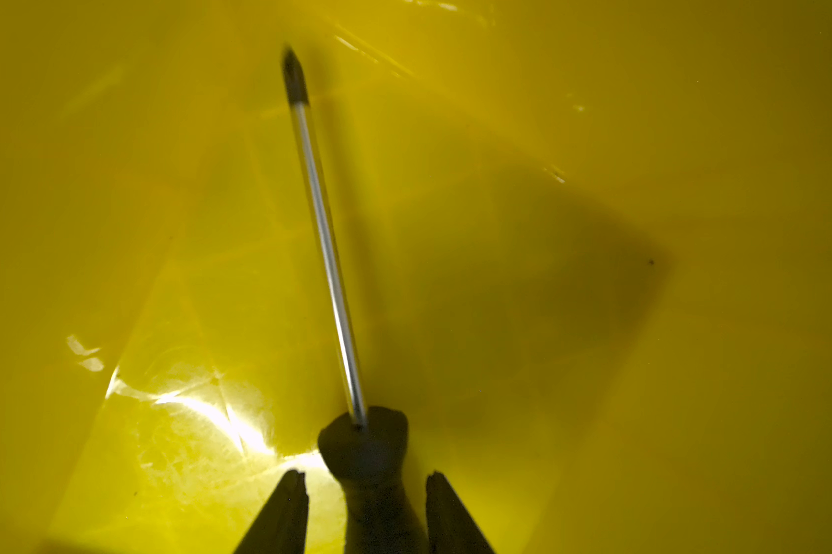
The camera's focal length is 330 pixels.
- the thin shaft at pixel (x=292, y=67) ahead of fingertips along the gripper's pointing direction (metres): 0.044
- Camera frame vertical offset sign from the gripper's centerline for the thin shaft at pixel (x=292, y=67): up
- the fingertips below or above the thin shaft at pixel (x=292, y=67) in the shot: below
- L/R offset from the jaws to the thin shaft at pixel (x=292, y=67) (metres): 0.023 to the left
